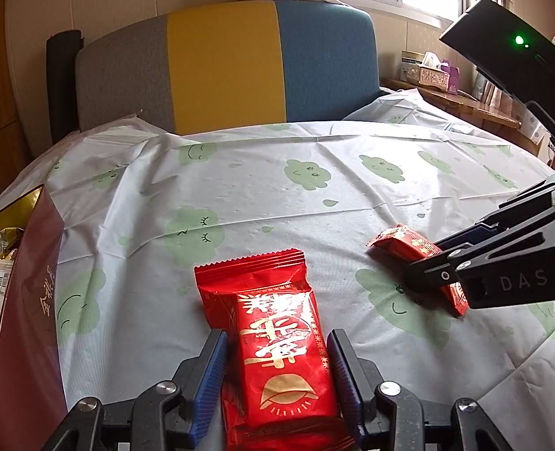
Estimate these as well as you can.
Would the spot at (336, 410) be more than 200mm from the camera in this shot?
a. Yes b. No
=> b. No
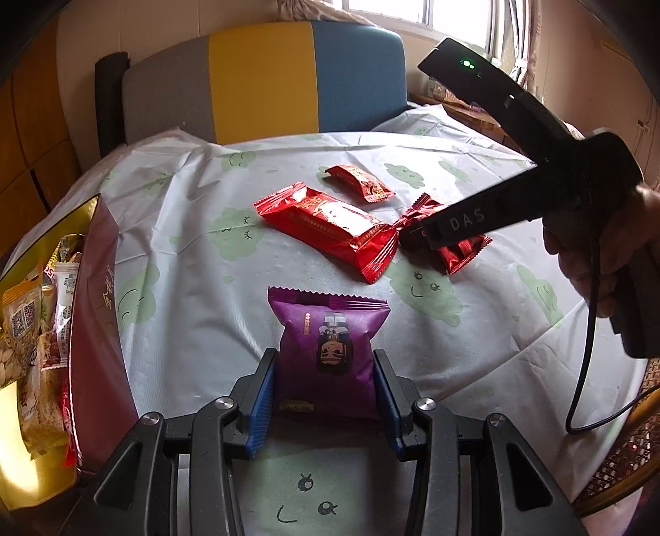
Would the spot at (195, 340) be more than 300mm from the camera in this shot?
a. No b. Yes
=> a. No
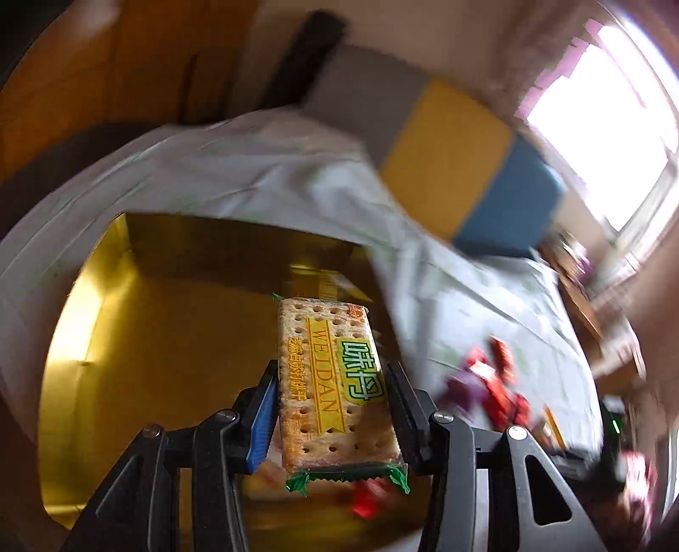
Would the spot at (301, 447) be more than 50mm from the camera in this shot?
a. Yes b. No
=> a. Yes
